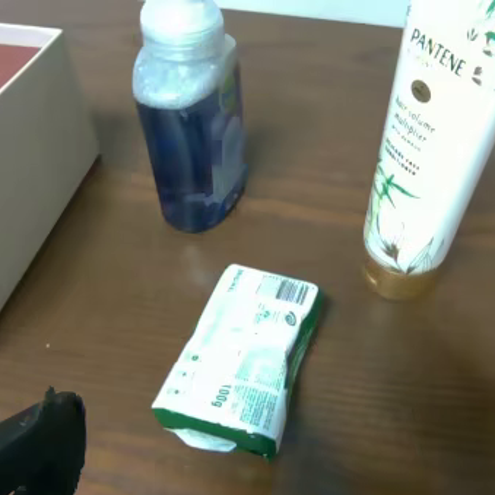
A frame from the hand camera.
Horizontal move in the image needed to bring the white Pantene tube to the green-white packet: left.
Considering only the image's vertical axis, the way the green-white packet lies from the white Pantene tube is down.
